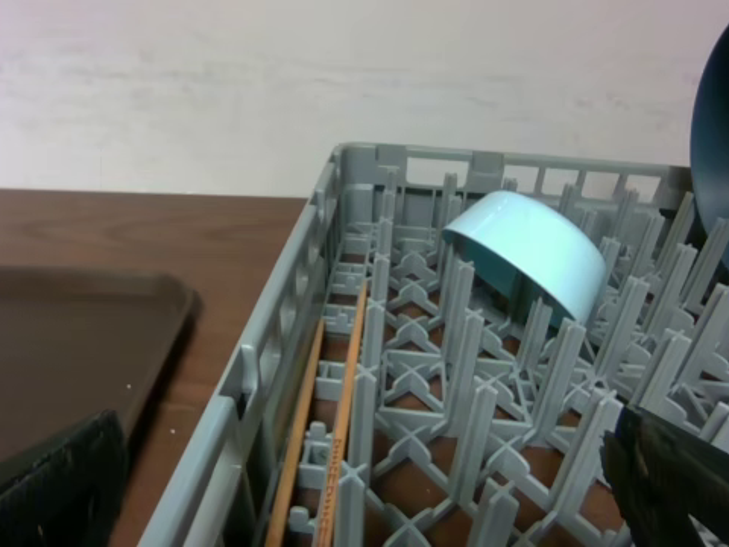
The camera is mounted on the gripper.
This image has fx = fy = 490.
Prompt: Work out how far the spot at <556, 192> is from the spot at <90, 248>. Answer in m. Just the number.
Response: 0.472

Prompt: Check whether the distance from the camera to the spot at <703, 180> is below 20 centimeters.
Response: No

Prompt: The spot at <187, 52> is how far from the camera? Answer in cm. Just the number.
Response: 51.6

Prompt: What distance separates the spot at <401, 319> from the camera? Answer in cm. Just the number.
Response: 37.5

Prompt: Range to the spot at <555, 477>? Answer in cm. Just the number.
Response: 28.0

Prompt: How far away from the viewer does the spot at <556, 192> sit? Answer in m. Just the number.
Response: 0.507

